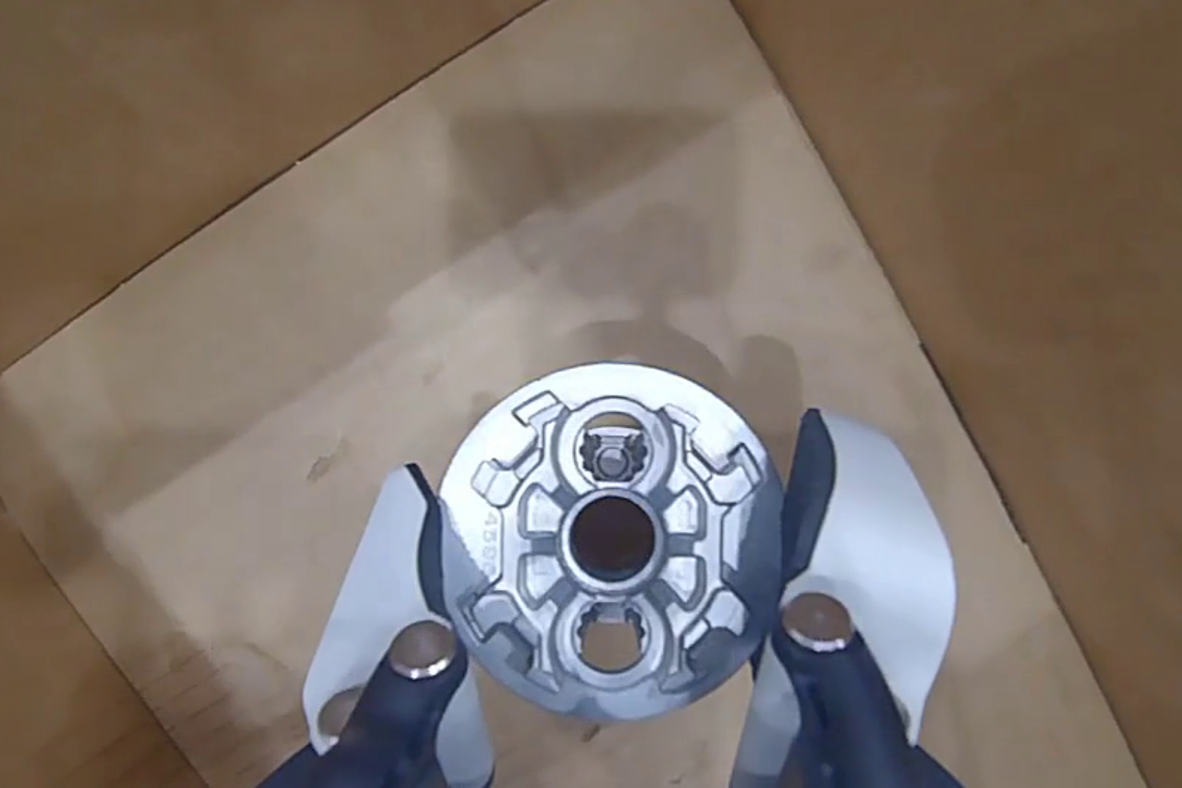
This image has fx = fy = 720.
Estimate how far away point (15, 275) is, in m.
0.139
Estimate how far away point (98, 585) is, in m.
0.178
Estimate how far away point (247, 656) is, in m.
0.181
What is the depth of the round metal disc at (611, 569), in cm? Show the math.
Physical size ≈ 5.5 cm
Edge pixels: (611, 363), (611, 720)
Size in pixels = 720 − 363 = 357 px
Distance = focal length × physical size ÷ size in pixels = 720 × 5.5 ÷ 357 = 11.1 cm
